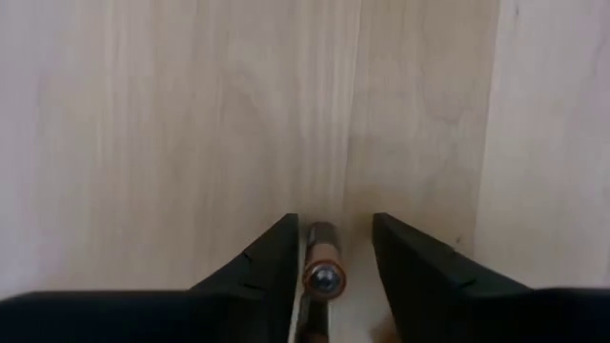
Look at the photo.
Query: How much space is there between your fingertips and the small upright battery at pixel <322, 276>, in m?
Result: 0.033 m
